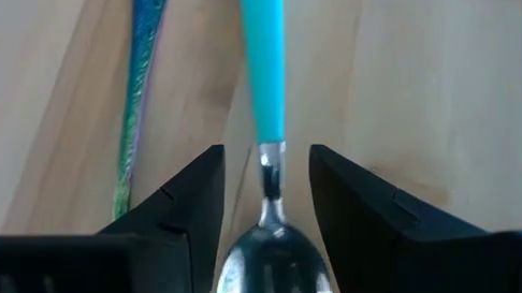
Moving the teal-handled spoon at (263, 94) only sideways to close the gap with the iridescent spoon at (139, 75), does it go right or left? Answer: Left.
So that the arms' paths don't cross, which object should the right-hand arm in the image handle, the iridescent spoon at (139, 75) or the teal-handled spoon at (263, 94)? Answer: The teal-handled spoon.
